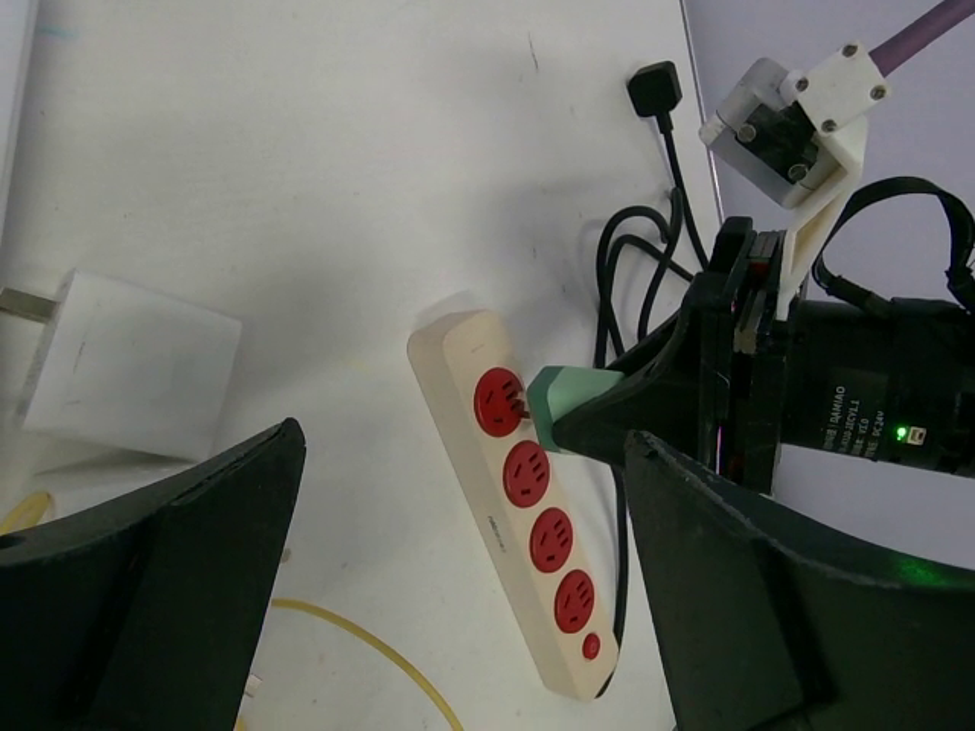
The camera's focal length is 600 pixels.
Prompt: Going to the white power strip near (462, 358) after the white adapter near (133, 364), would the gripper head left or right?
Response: Right

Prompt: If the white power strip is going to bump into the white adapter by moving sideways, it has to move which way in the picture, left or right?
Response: Left

